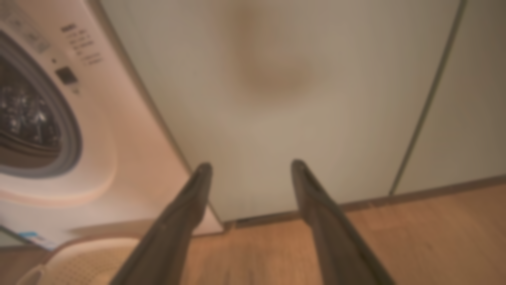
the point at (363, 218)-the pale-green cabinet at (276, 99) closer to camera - The pale-green cabinet at (276, 99).
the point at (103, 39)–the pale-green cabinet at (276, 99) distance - 23.2 centimeters.
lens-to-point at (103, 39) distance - 22.2 centimeters.
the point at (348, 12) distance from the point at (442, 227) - 56.9 centimeters.
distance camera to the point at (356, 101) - 29.6 centimeters.
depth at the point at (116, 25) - 21.4 centimeters.
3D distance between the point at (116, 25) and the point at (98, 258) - 57.4 centimeters.
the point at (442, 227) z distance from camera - 46.3 centimeters.
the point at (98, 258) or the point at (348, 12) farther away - The point at (98, 258).
